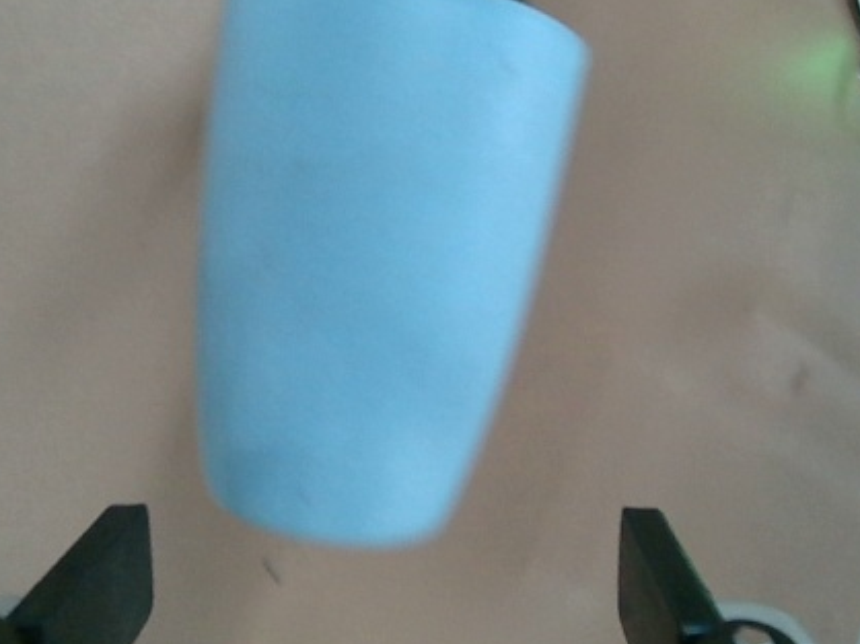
I need to point straight at the cup near [377, 266]. How much left/right, how much up/down?
A. left 0.002 m / down 0.059 m
B. left 0.002 m / up 0.059 m
B.
How far must I push the gripper forward so the fingertips line up with the cup near [377, 266]?
0.012 m
